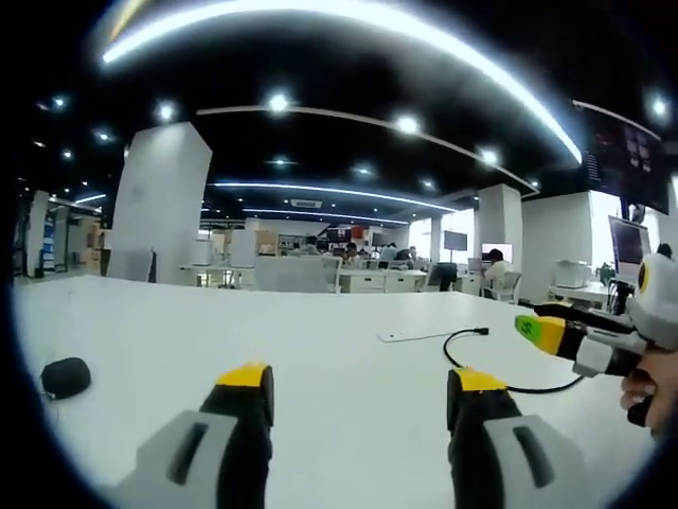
- Point to a white desktop, then give the depth in m.
- (318, 350), 0.4 m
- Which of the point at (486, 274) or the point at (547, 234) is the shorter distance from the camera?
- The point at (486, 274).
- Figure out the depth difference between the point at (511, 242) and the closer point at (466, 139)
In m, please. Roughly is fine.
- 0.9 m.
